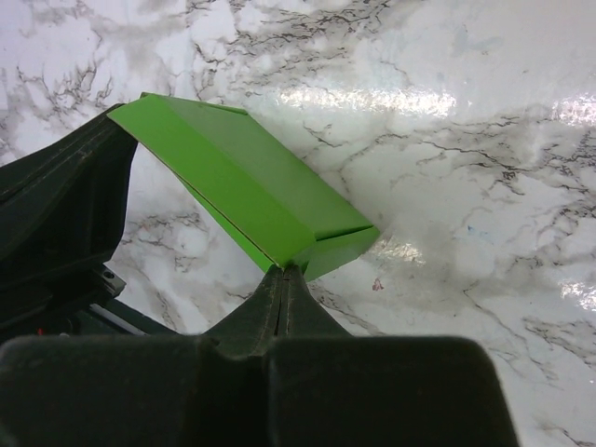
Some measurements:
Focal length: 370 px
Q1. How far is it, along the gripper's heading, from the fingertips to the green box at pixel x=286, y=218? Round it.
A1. Around 0.02 m forward.

